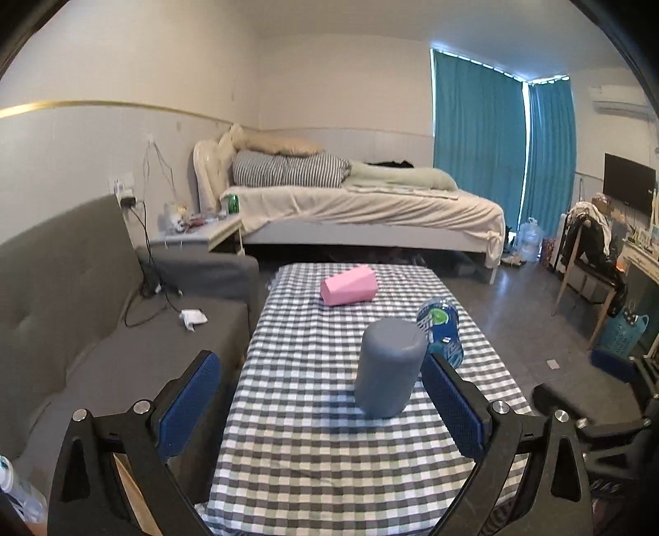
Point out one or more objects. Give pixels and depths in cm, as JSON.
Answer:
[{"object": "checked counter", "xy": [313, 454], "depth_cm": 21.7}, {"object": "blue packet", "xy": [440, 332], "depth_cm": 30.1}]

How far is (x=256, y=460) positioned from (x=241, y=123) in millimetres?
2628

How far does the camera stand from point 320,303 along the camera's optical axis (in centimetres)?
48.0

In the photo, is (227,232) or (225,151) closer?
(227,232)

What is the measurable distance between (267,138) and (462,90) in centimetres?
260.5

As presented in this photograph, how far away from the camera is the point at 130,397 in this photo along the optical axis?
44.7cm

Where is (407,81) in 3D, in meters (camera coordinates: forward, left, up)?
(2.193, -1.052, 2.417)

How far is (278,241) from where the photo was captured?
5.201ft

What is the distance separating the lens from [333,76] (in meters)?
2.24

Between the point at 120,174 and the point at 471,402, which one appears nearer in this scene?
the point at 471,402

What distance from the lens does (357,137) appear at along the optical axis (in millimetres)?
2561

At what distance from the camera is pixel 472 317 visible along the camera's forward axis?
126.6 centimetres

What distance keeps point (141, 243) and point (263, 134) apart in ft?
7.29

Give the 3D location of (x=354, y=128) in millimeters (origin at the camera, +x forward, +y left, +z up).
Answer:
(2520, -402, 1774)

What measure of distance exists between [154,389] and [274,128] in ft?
9.60

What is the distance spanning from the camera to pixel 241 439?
0.23 metres

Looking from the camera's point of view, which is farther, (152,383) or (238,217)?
(238,217)

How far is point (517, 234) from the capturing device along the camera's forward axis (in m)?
2.34
